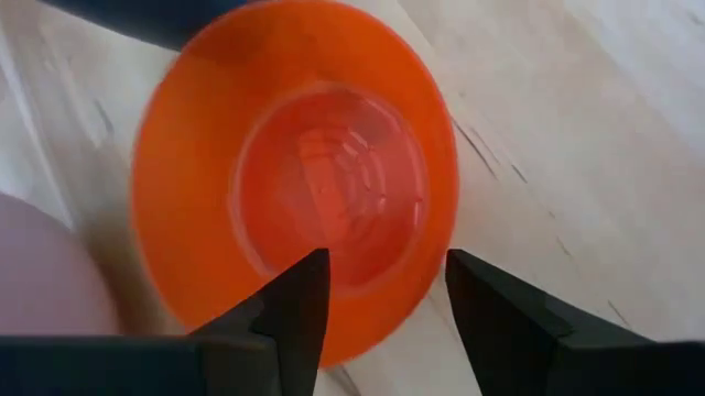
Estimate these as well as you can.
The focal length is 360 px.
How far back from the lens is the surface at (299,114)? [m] Approx. 0.161 meters
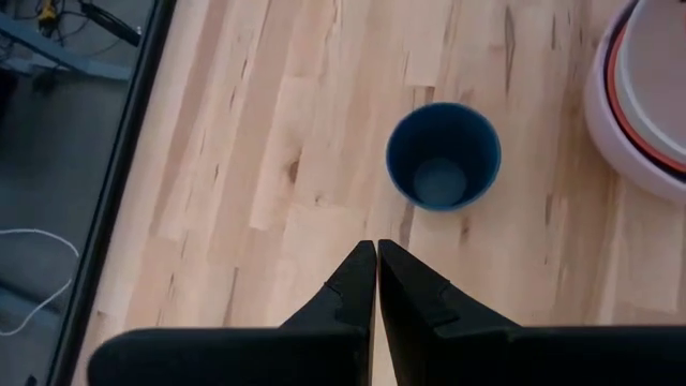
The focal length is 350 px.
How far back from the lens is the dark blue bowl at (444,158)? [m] Approx. 0.341 meters
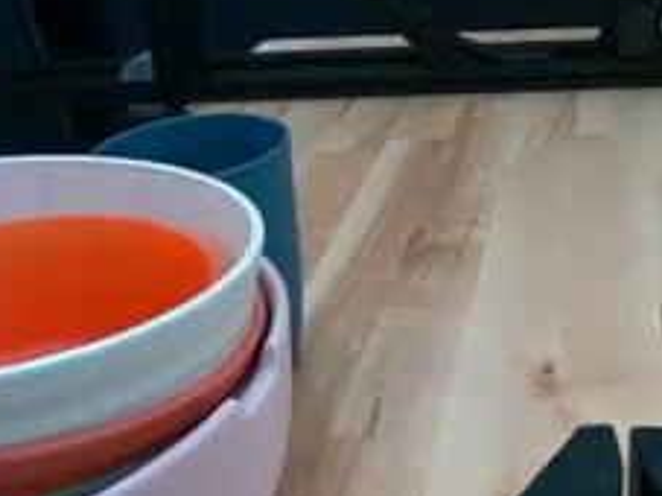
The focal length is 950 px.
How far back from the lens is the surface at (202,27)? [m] Approx. 0.806 meters
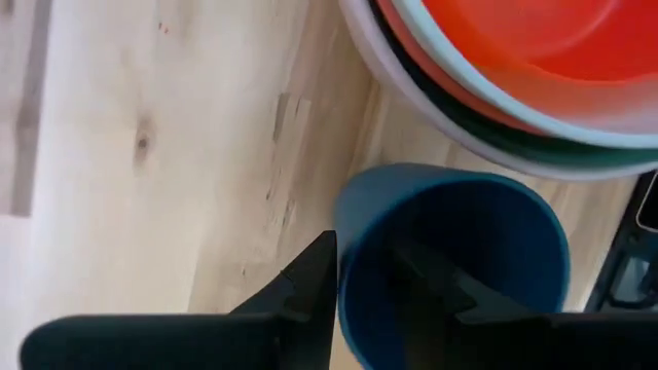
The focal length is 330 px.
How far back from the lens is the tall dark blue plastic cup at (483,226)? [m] Approx. 0.137 meters
